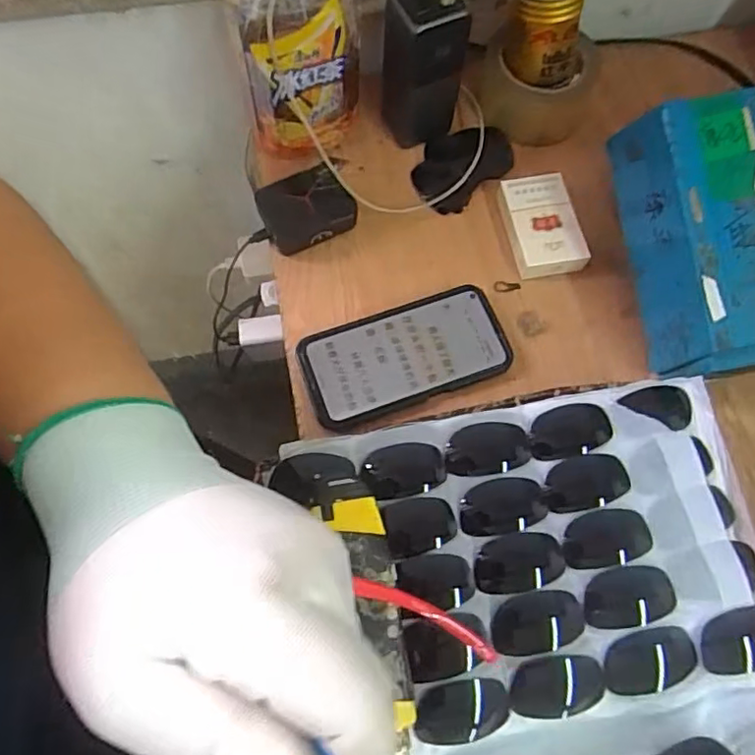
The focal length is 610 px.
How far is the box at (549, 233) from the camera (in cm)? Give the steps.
Edge pixels: (529, 176), (557, 275)
Real span parallel to the image plane ≈ 8.9 cm
Span in pixels = √((557 - 529)² + (275 - 176)²) = 103 px
Distance from the camera = focal length × real span / span in pixels = 610 × 8.9 / 103 = 52.7 cm
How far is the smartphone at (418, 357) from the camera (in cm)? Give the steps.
Edge pixels: (308, 394), (500, 323)
Real span parallel to the image plane ≈ 16.5 cm
Span in pixels = √((500 - 308)² + (394 - 323)²) = 205 px
Distance from the camera = focal length × real span / span in pixels = 610 × 16.5 / 205 = 49.1 cm
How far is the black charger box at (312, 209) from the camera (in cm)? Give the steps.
Edge pixels: (269, 238), (356, 201)
Real span parallel to the image plane ≈ 8.1 cm
Span in pixels = √((356 - 269)² + (238 - 201)²) = 95 px
Distance from the camera = focal length × real span / span in pixels = 610 × 8.1 / 95 = 52.0 cm
